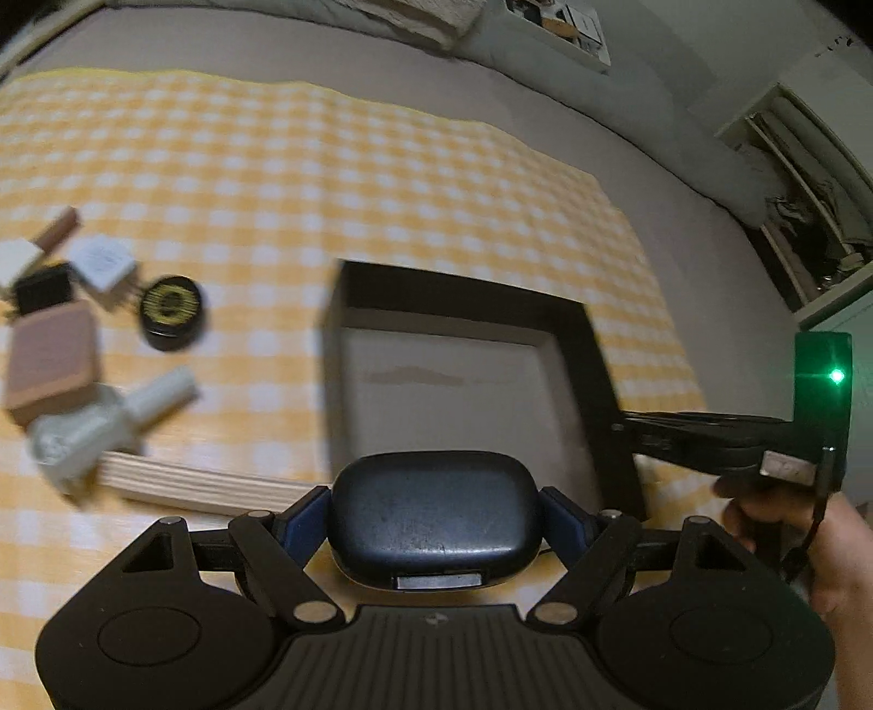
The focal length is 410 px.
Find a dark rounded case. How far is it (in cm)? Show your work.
Location: (434, 522)
Opposite edges: (327, 524), (543, 518)
Span in the image = sqrt((543 - 327)^2 + (524 - 518)^2) = 216 px
True span ≈ 6.8 cm
Depth = focal length * true span / span in the image = 410 * 6.8 / 216 = 12.9 cm
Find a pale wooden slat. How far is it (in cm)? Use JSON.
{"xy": [207, 486], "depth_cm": 17.0}
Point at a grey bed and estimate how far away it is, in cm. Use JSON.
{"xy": [627, 159], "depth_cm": 77.9}
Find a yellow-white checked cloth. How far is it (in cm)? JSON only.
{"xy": [327, 181], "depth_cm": 33.7}
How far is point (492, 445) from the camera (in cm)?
28.9
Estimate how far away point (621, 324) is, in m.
0.447
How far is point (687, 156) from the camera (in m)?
0.885
